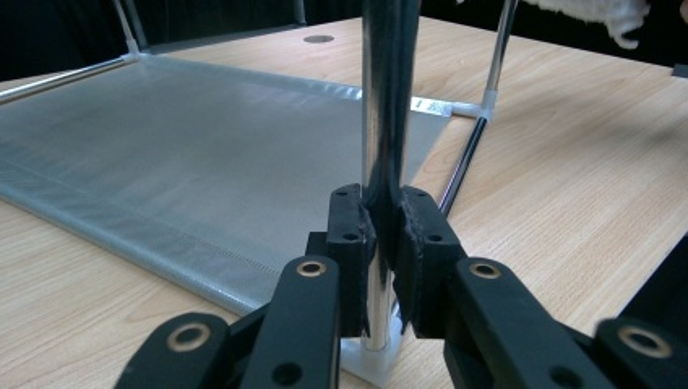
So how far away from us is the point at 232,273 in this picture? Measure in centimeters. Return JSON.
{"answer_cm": 19.0}
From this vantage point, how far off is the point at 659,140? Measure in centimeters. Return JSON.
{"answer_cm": 29.2}
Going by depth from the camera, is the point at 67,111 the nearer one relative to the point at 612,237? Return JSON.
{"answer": false}
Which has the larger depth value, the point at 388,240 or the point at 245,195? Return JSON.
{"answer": "point at 245,195"}
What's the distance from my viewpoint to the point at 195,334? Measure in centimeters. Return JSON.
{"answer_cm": 5.8}
